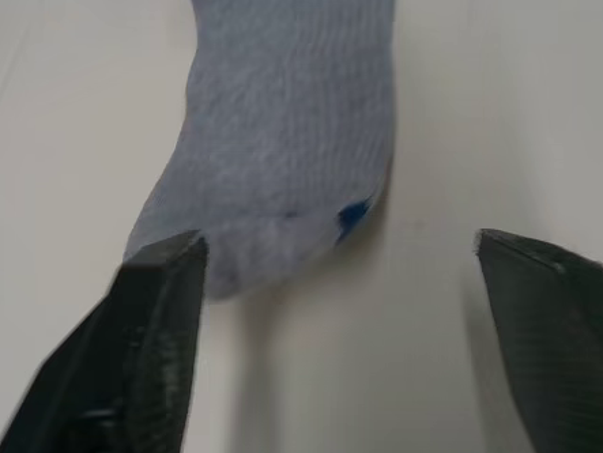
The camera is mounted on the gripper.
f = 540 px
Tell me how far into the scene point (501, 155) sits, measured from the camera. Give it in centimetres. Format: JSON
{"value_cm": 13.6}
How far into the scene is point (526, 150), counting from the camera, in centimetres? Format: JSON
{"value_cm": 13.4}
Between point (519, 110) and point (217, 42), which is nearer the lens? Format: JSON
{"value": "point (519, 110)"}
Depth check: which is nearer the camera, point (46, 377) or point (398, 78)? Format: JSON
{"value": "point (46, 377)"}
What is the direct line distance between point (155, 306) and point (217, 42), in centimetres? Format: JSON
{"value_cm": 12.9}
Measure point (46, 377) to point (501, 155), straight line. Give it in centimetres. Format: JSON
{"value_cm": 11.5}
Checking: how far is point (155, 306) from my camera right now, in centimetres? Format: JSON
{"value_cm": 6.9}
